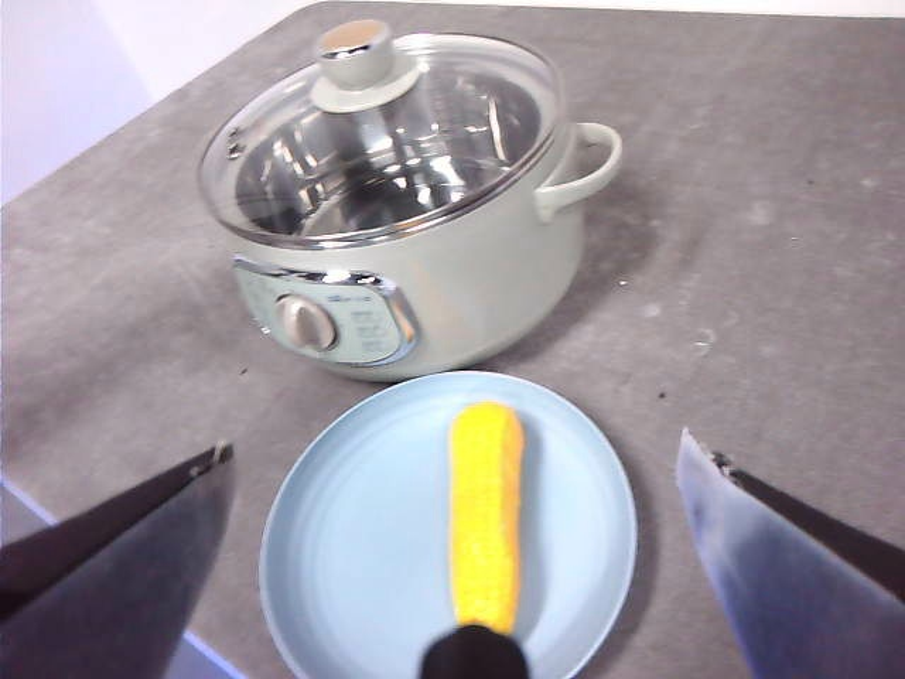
Compute the real length of the corn. In centimeters, please.
approximately 11.9 cm
More than 6.6 cm wide: is that true of the corn? True or false?
false
The corn — depth, in centimeters?
approximately 35.3 cm
